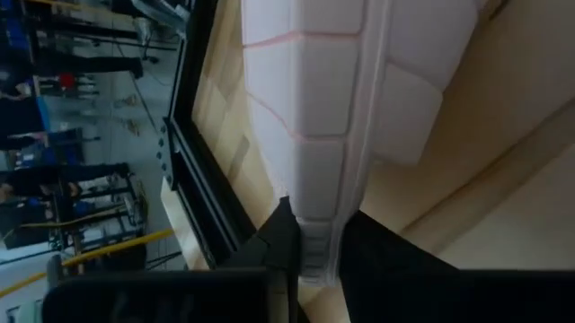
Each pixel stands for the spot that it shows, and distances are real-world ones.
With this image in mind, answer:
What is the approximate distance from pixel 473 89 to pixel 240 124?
0.572ft

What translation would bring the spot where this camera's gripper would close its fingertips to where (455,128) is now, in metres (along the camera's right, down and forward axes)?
(0.057, -0.033, 0.008)

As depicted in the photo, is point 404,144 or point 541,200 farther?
point 541,200

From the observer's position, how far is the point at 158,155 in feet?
1.149

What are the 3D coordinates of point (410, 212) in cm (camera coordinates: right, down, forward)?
(5.7, 2.3, 13.7)

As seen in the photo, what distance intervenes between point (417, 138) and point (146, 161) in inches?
155.86

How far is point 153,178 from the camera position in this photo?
11.488 feet

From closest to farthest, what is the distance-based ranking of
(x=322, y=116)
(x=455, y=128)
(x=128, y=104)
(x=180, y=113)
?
(x=322, y=116)
(x=455, y=128)
(x=180, y=113)
(x=128, y=104)

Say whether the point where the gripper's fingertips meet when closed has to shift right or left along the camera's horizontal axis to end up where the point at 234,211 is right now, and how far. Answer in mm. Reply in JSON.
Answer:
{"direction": "left", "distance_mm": 58}

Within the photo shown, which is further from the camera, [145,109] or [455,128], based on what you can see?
[145,109]

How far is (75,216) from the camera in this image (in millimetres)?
3260

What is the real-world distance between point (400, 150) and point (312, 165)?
0.083ft

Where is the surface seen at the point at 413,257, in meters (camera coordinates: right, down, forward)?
(0.027, 0.020, 0.062)

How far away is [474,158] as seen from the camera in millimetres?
113

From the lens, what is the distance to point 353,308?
7.9 centimetres

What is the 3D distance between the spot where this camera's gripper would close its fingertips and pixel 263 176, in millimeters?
123

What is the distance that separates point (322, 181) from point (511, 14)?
91 mm

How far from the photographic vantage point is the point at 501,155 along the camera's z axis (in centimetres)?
10.6

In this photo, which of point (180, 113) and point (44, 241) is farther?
point (44, 241)

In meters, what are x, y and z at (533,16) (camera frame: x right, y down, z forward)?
(0.080, -0.048, 0.095)

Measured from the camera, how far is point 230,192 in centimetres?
26.5

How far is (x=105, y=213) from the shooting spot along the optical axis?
3616mm

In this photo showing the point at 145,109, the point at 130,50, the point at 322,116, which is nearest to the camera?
the point at 322,116

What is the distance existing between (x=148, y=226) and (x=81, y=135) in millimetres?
1409

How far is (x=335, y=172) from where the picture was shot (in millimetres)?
72

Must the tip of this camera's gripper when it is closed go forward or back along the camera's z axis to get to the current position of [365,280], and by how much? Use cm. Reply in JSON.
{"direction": "back", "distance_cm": 4.1}

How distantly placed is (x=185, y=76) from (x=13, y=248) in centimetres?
376.9
